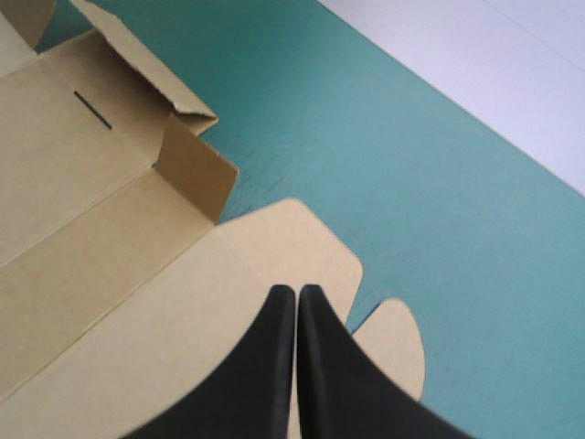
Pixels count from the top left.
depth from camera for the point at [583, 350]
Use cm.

55.8

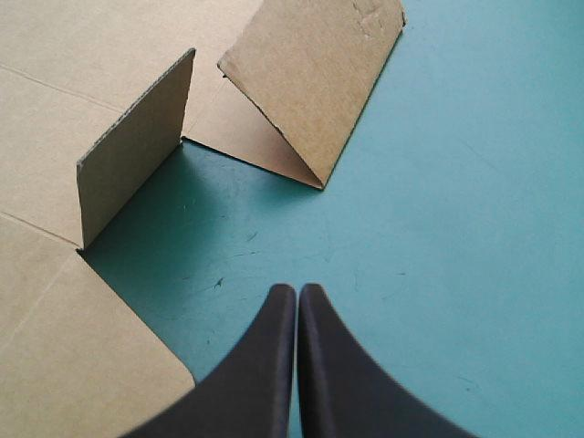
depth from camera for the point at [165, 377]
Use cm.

22.4

